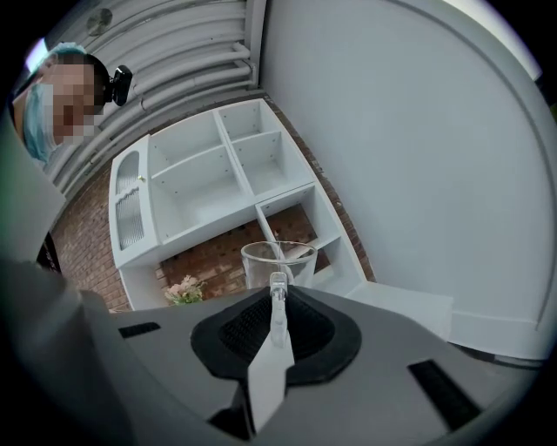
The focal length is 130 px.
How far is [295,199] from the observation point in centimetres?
62.8

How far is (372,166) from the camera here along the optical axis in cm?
57.8

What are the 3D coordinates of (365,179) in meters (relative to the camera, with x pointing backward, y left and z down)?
(-0.653, -0.486, -0.244)

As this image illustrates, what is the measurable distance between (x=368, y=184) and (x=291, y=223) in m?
0.515

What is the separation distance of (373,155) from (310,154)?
1.747 feet

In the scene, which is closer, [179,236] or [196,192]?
[179,236]

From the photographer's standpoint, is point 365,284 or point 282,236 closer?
point 365,284

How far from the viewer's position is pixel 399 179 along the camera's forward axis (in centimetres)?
46.5

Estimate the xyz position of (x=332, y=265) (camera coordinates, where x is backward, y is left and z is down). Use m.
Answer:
(-0.701, -0.298, 0.247)

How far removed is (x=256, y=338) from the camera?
7.5cm

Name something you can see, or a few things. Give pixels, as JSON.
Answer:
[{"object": "cup", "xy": [277, 260]}]

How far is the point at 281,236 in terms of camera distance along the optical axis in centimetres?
80.0

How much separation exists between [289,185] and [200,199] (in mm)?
539

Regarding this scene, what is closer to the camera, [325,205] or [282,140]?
[325,205]

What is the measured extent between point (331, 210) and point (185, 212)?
78.7 cm

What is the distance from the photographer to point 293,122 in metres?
0.983

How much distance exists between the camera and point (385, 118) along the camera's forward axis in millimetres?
390

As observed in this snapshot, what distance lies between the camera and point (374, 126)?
45.6 centimetres
